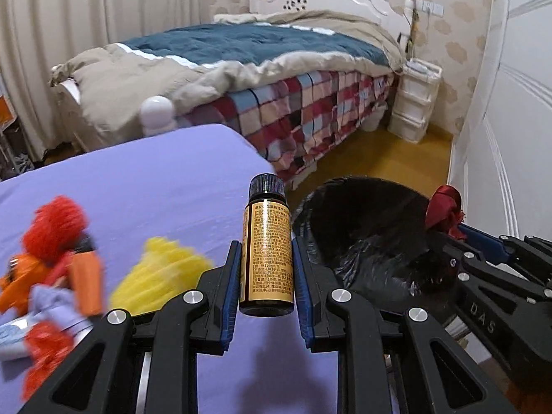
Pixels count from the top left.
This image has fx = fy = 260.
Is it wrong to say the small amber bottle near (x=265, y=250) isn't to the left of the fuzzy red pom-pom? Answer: no
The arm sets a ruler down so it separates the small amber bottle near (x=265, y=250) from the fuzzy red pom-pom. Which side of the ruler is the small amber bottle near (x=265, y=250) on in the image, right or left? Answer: right
